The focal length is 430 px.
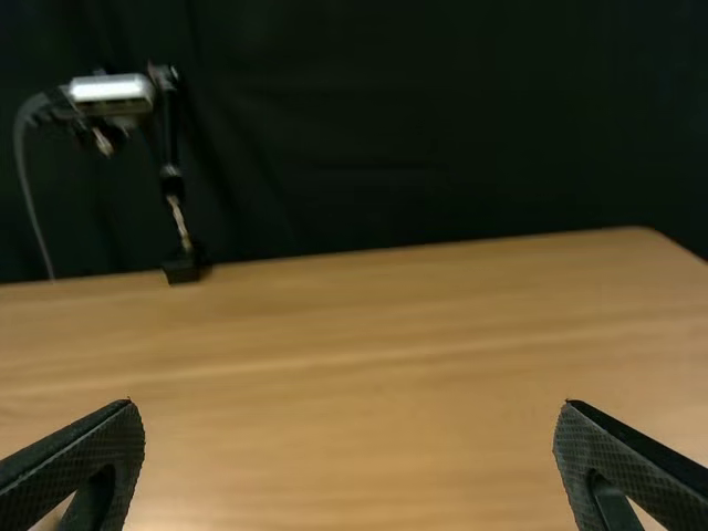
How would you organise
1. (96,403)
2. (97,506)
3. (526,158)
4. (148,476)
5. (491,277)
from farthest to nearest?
(526,158), (491,277), (96,403), (148,476), (97,506)

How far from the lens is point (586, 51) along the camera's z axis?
59.6 centimetres

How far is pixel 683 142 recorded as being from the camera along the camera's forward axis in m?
0.64

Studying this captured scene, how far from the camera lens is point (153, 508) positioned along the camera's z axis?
1.062 feet

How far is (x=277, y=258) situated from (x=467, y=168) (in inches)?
14.11

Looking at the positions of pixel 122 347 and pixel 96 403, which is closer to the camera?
pixel 96 403

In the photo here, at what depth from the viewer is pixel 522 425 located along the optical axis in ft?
1.18

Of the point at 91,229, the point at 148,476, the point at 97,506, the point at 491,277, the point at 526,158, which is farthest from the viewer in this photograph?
the point at 91,229

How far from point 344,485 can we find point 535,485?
0.14 m

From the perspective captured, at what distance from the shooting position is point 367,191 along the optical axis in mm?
710

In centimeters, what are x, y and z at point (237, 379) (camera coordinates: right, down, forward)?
(-11.2, 11.5, 43.8)

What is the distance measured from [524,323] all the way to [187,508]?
1.220 ft

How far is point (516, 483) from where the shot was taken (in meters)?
0.32

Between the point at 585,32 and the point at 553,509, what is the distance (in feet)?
1.98

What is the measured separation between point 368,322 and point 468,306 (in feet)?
0.39

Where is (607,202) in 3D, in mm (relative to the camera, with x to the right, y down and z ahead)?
(424, -105, 692)

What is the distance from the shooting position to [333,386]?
418 mm

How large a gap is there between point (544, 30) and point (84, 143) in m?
0.61

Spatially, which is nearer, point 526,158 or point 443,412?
point 443,412

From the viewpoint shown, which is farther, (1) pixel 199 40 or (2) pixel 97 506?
(1) pixel 199 40

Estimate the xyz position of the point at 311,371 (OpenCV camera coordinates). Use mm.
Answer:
(-36, 106, 440)

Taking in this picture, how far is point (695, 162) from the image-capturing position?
65.6cm

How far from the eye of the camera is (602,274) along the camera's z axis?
0.54 meters
